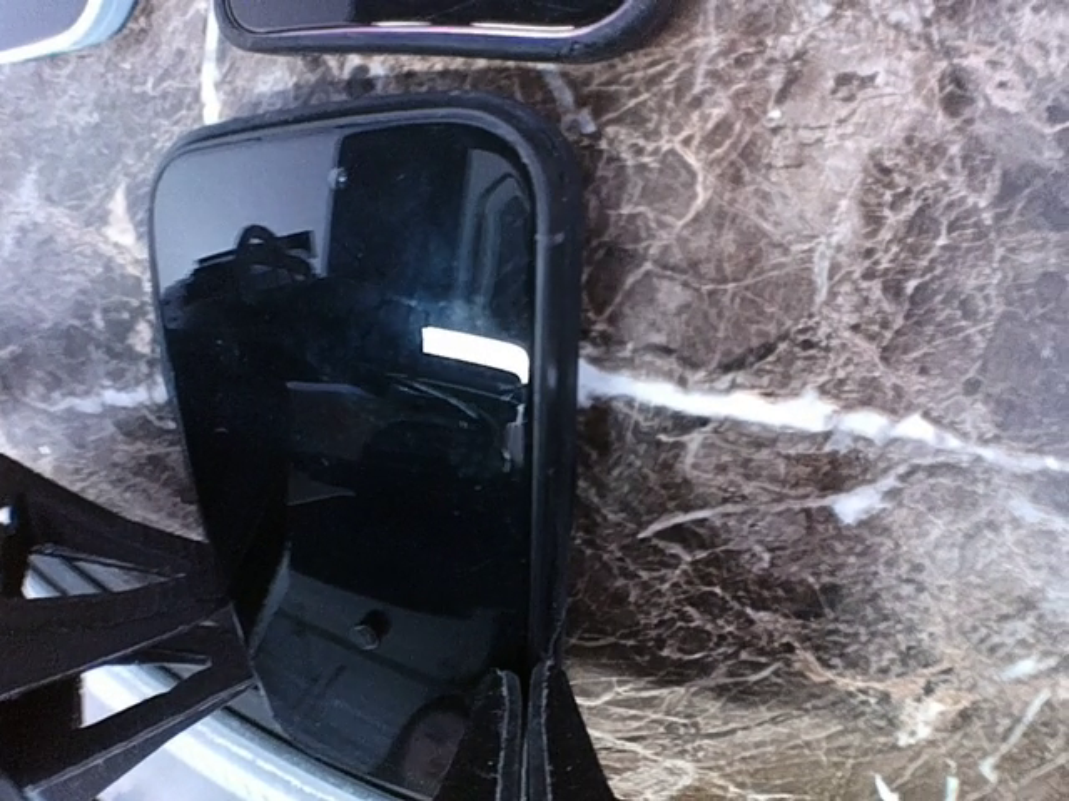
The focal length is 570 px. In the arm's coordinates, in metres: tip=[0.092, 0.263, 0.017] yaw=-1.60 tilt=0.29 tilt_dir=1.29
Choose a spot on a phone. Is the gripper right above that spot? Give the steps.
Phone: at (488, 29)
Spot straight below the gripper: (543, 632)
Error right in the image ≈ -0.006 m
Error up in the image ≈ 0.105 m
Image right, in the arm's axes = (cos(yaw), sin(yaw)) = (cos(-1.60), sin(-1.60)) = (-0.029, -1.000)
Image up, in the arm's axes = (-sin(yaw), cos(yaw)) = (1.000, -0.029)
Move = error right * image right + error up * image up = -0.006 * (-0.029, -1.000) + 0.105 * (1.000, -0.029) = (0.105, 0.003) m
New position = tip + move = (0.092, 0.263) + (0.105, 0.003) = (0.197, 0.266) m
Length of the move = sqrt(0.105^2 + 0.003^2) = 0.105 m
Lined up (within 0.02 m)? 0.105 >= 0.02, so no
